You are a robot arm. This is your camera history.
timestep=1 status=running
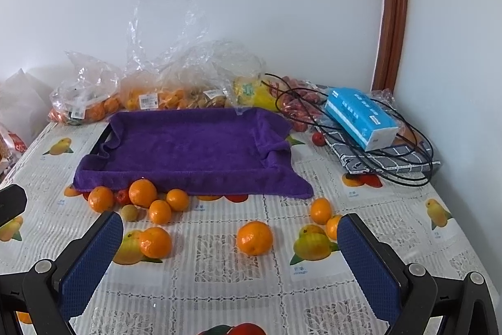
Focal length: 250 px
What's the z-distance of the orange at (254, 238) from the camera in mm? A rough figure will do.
284 millimeters
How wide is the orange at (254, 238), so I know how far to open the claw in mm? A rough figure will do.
46 millimeters
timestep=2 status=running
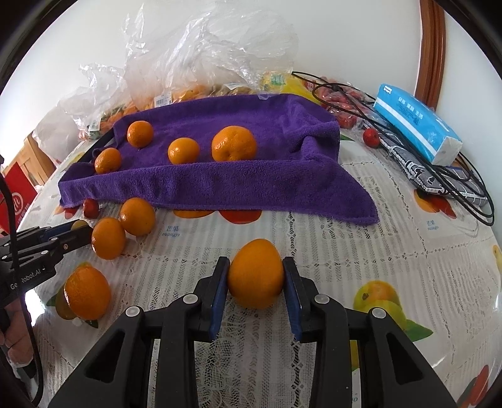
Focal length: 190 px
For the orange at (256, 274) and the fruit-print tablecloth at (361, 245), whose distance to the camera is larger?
the fruit-print tablecloth
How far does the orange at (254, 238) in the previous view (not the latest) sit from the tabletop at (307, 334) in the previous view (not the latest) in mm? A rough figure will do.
134 millimeters
